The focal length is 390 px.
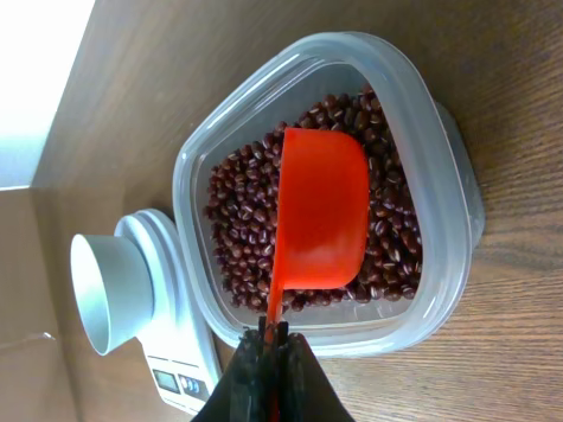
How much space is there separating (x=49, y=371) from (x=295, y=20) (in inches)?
44.93

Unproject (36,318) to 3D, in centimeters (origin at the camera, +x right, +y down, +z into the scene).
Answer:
(-65.9, 28.8, 102.4)

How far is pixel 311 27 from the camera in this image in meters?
0.23

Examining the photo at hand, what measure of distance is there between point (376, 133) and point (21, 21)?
555 mm

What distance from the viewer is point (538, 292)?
0.16m

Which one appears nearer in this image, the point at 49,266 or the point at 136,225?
the point at 136,225

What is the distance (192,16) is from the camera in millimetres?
329

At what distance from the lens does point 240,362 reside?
7.5 cm

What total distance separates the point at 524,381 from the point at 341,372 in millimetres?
111

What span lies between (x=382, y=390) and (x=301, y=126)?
16.0 centimetres

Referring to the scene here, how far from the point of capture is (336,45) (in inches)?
4.95

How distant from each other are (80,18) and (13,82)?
191mm

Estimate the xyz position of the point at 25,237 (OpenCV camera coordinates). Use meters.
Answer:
(-0.709, 0.074, 1.056)

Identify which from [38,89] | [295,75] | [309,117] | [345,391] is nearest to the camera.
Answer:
[295,75]

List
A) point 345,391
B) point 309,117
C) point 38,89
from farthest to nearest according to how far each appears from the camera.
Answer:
point 38,89 > point 345,391 > point 309,117

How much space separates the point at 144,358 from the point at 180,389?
0.16 meters

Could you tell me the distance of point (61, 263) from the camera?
887 mm

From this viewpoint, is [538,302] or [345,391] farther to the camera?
[345,391]

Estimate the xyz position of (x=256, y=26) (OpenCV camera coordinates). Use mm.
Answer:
(-17, -129, 268)

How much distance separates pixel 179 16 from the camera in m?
0.35

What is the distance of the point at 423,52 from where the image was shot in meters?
0.18

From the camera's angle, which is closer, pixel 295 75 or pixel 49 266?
pixel 295 75

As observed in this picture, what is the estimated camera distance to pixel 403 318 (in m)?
0.12
